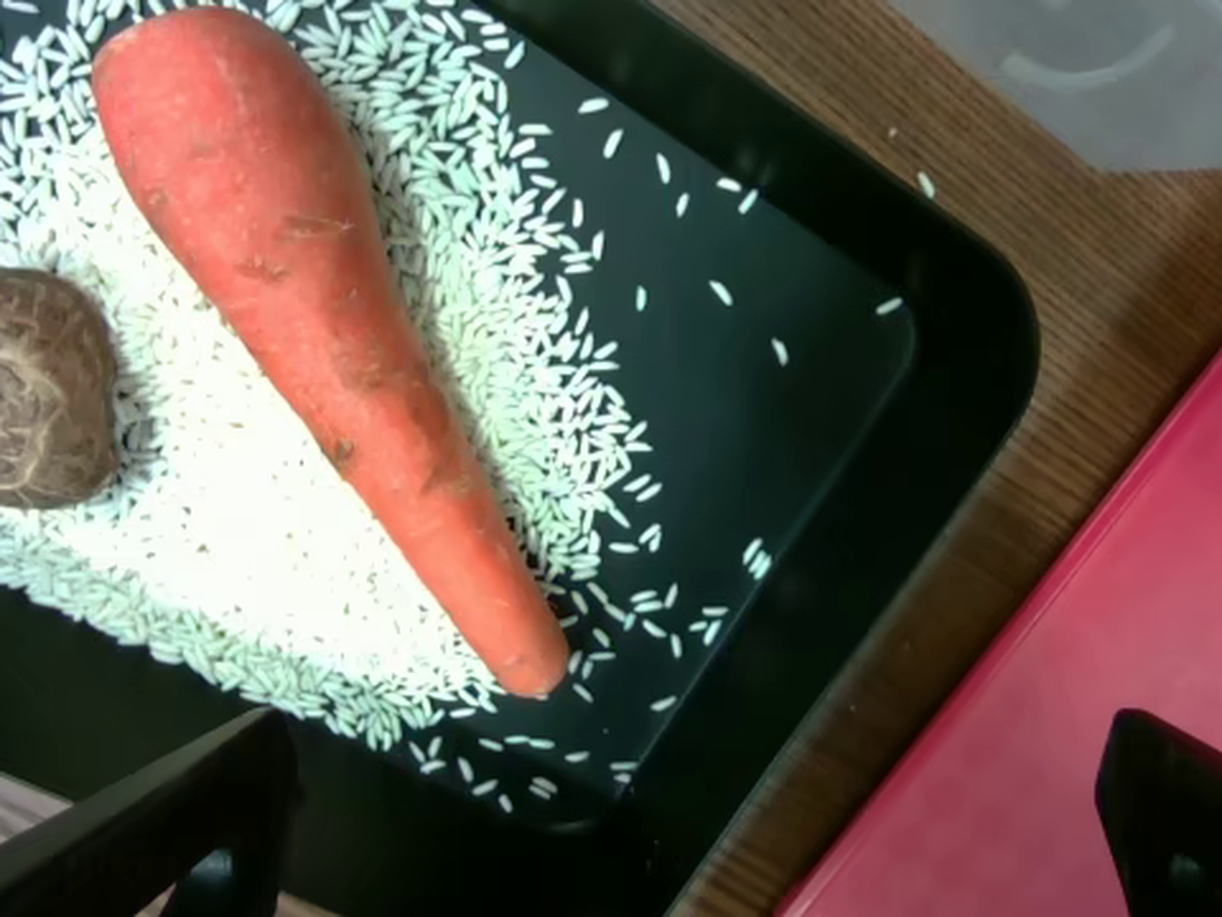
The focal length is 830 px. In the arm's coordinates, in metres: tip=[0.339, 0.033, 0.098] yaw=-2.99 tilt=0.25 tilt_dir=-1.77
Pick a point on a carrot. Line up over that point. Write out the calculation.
Carrot: at (327, 306)
Going straight down, the gripper lands at: (663, 506)
Error right in the picture ≈ -0.062 m
Error up in the picture ≈ 0.048 m
Picture right, in the arm's axes = (cos(yaw), sin(yaw)) = (cos(-2.99), sin(-2.99)) = (-0.989, -0.151)
Picture up, in the arm's axes = (-sin(yaw), cos(yaw)) = (0.151, -0.989)
Move = error right × picture right + error up × picture up = -0.062 × (-0.989, -0.151) + 0.048 × (0.151, -0.989) = (0.069, -0.038) m
Target = tip + move = (0.339, 0.033) + (0.069, -0.038) = (0.408, -0.005) m
Length of the move = √(0.069² + (-0.038)²) = 0.079 m
Lined up to begin with (within 0.02 m)? 0.079 ≥ 0.02, so no
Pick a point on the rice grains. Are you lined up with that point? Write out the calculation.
Rice grains: at (199, 561)
Going straight down, the gripper lands at: (663, 506)
Error right in the picture ≈ -0.107 m
Error up in the picture ≈ -0.011 m
Picture right, in the arm's axes = (cos(yaw), sin(yaw)) = (cos(-2.99), sin(-2.99)) = (-0.989, -0.151)
Picture up, in the arm's axes = (-sin(yaw), cos(yaw)) = (0.151, -0.989)
Move = error right × picture right + error up × picture up = -0.107 × (-0.989, -0.151) + (-0.011) × (0.151, -0.989) = (0.104, 0.027) m
Target = tip + move = (0.339, 0.033) + (0.104, 0.027) = (0.443, 0.060) m
Length of the move = √(0.104² + 0.027²) = 0.107 m
Lined up (within 0.02 m)? 0.107 ≥ 0.02, so no
